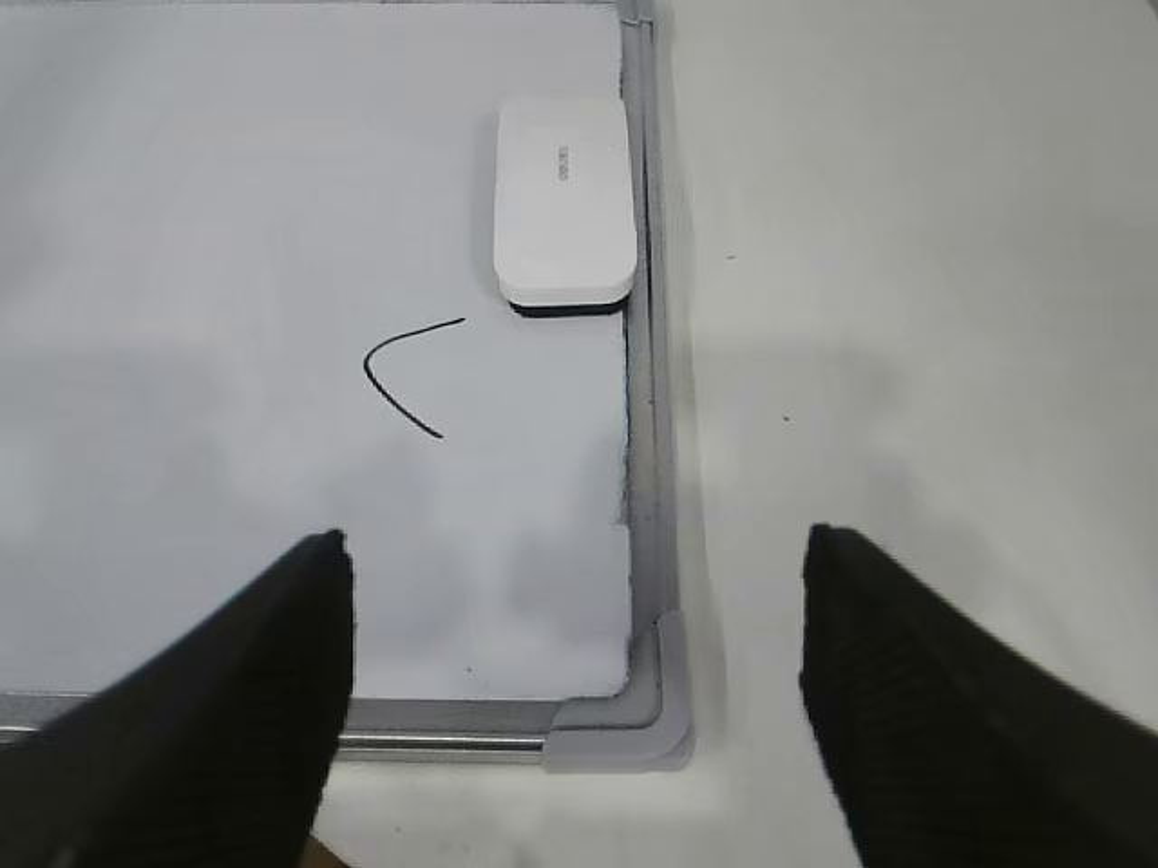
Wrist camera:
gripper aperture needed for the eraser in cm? Probably around 6.1 cm.
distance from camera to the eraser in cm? Looks like 39.1 cm.
